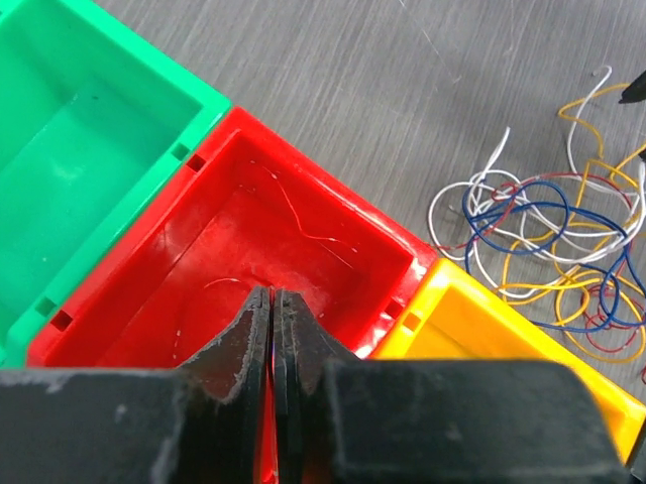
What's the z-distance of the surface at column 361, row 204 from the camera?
8.2 inches
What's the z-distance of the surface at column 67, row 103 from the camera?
10.4 inches
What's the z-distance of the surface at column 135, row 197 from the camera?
7.4 inches
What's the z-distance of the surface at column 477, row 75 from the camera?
12.8 inches
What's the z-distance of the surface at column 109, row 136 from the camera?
10.5 inches
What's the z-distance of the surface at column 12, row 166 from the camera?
9.9 inches
